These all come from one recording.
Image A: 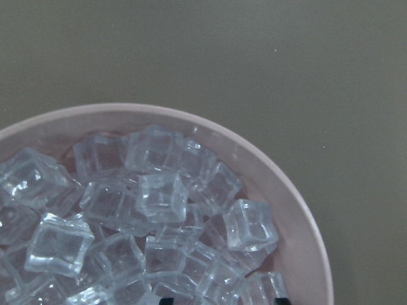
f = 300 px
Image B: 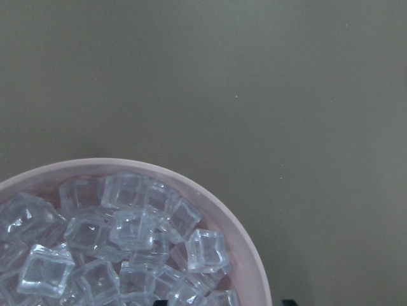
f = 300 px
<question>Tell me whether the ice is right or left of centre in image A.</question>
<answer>left</answer>
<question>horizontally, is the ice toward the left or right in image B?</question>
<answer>left</answer>
